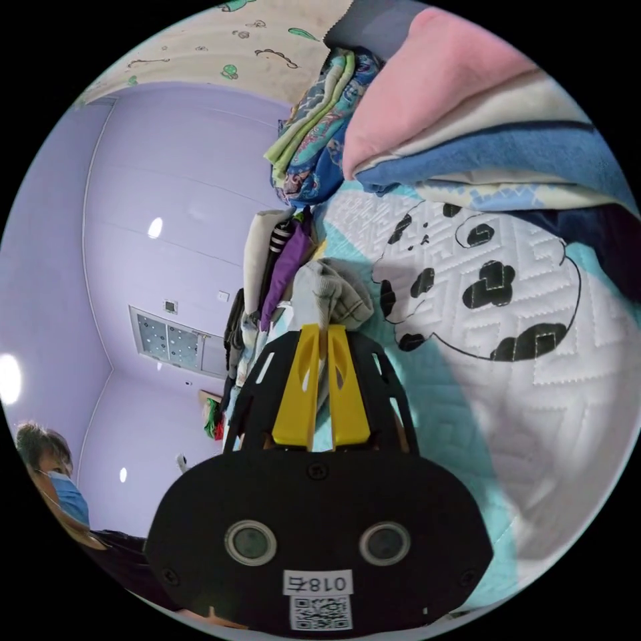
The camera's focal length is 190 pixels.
### Out of the spot at [424, 239] and the spot at [286, 160], which is closer in? Tell me briefly.
Going with the spot at [424, 239].

### Estimate the camera's range to the spot at [195, 267]. Tell me briefly.
129.3 cm.

### Need to know how much deeper the spot at [250, 216] is than the spot at [445, 240]. Tell me briefly.
104.0 cm.

